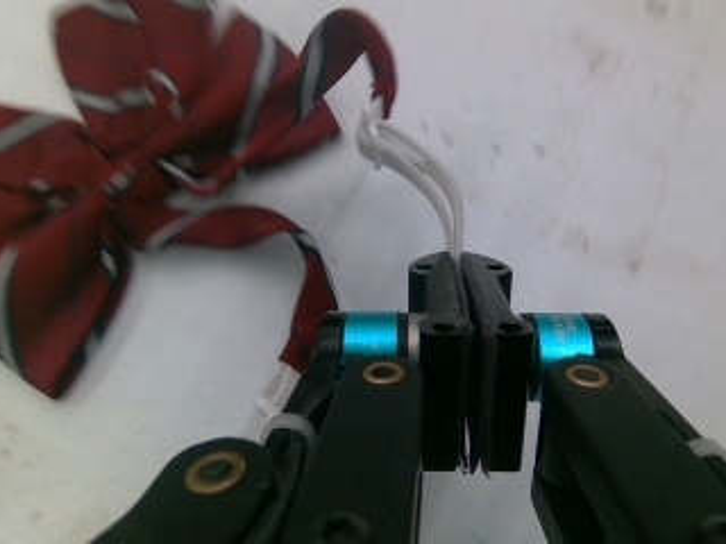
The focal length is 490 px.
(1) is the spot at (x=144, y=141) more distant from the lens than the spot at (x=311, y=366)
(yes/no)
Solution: yes
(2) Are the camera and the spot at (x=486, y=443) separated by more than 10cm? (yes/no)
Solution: no
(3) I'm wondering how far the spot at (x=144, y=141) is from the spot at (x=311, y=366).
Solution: 11.5cm
